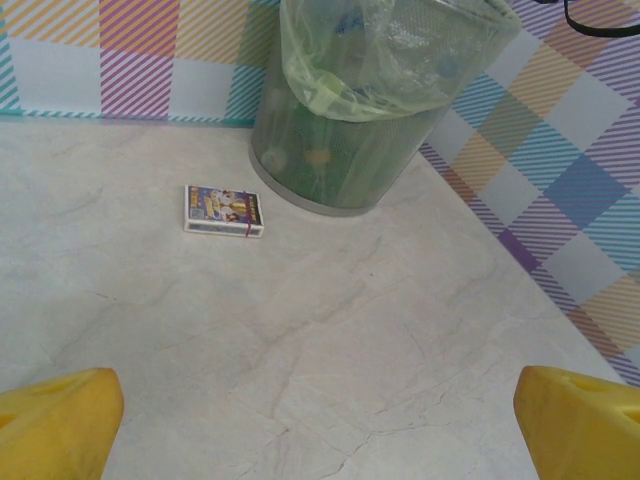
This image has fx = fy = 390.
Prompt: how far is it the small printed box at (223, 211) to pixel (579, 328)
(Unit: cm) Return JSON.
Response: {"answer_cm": 61.0}

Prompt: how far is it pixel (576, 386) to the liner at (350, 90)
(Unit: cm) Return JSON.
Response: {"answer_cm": 36.4}

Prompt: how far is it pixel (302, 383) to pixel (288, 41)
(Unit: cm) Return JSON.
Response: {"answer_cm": 34.1}

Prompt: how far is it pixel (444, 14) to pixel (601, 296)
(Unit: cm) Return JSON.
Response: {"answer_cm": 52.8}

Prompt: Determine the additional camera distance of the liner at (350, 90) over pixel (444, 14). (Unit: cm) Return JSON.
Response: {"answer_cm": 5.8}

